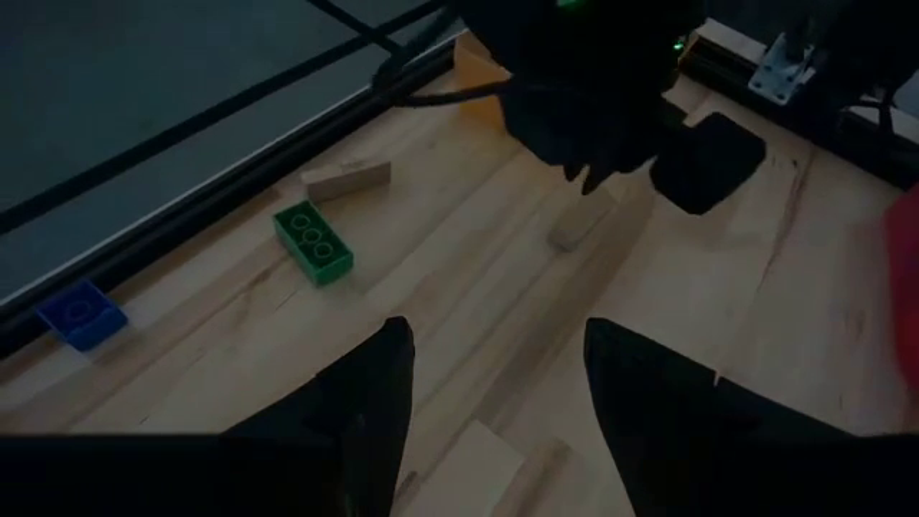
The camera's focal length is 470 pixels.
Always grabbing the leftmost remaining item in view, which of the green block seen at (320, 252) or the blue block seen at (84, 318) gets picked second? the green block
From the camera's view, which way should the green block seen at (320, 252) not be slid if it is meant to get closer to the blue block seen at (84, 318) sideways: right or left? right
